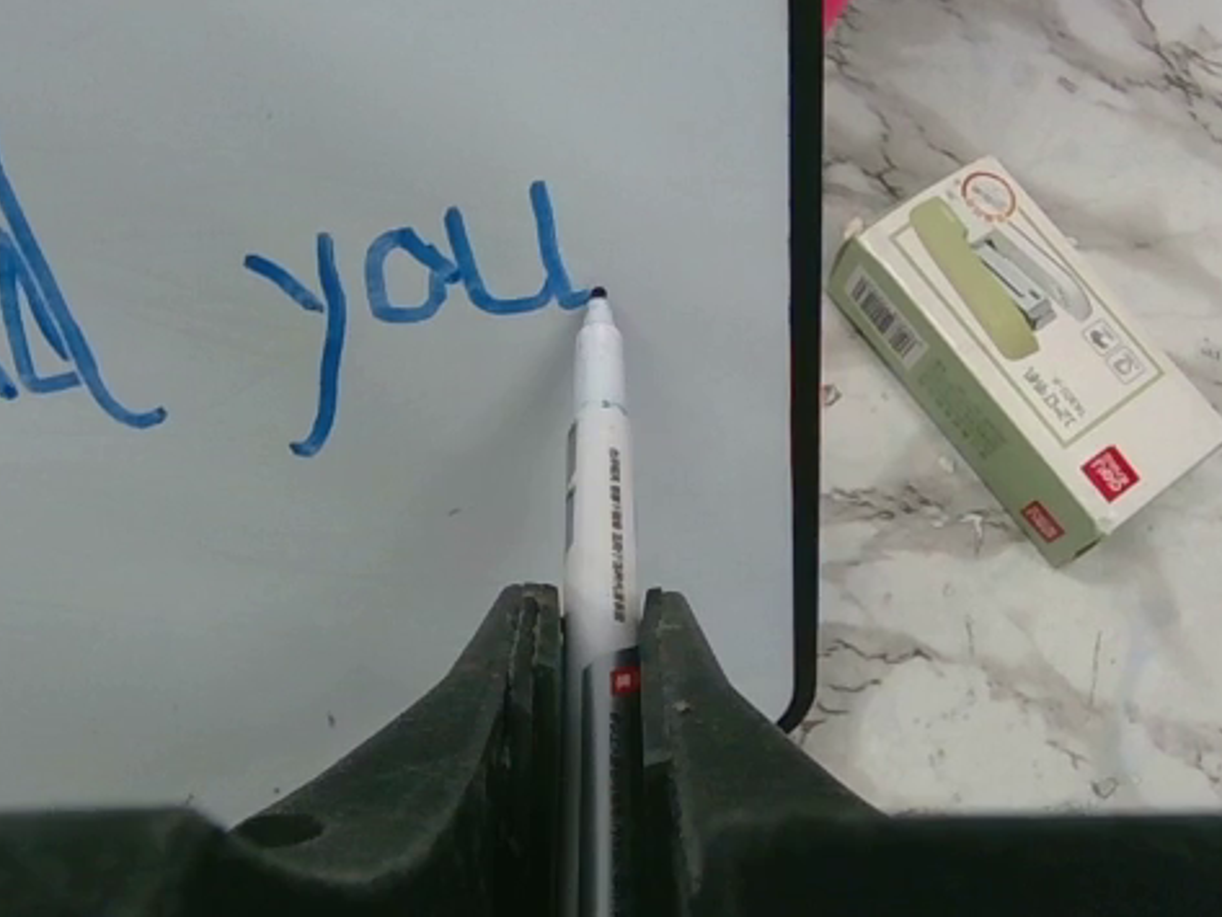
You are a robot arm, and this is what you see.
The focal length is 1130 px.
The real-world width of the small green-and-white box is close to 0.06 m.
The longest side of the small green-and-white box is approximately 0.11 m.
